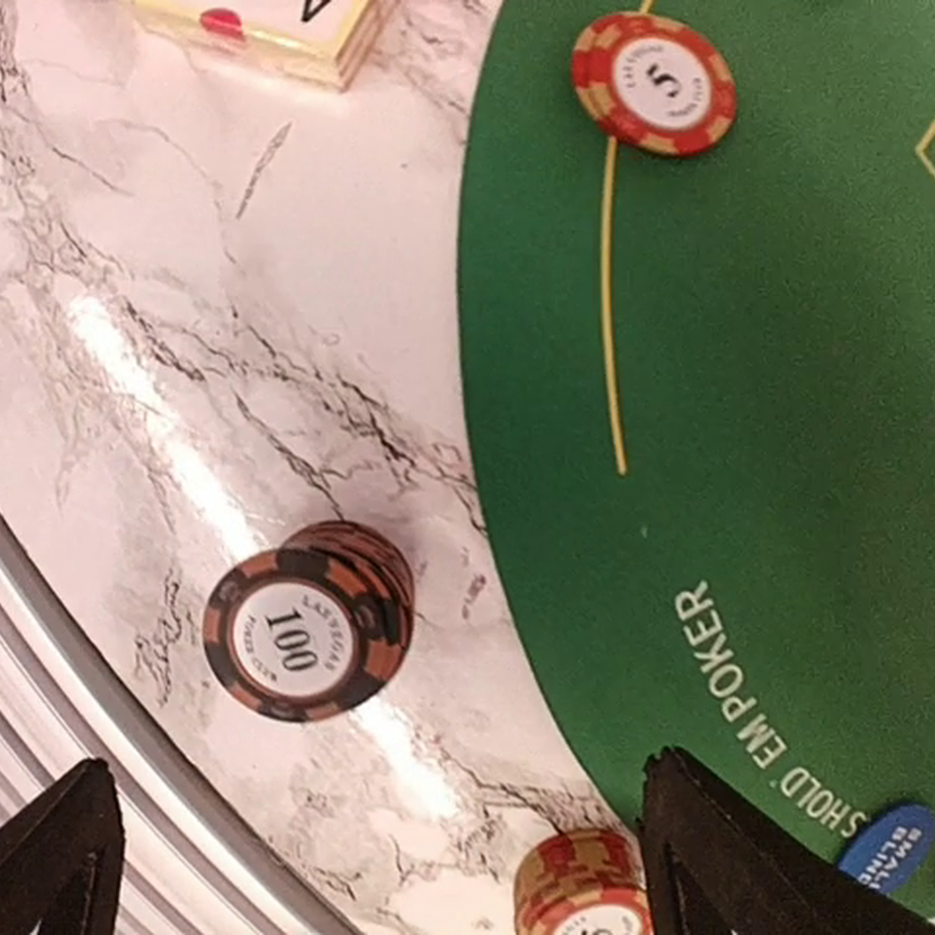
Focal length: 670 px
Operator: how far away is the blue button at 885,856 from the camera in this shot
1) 0.169 m
2) 0.116 m
Robot: 1
Operator: From the wrist camera view, is the blue button at 885,856 on the gripper's left side?
1) Yes
2) No
Robot: 2
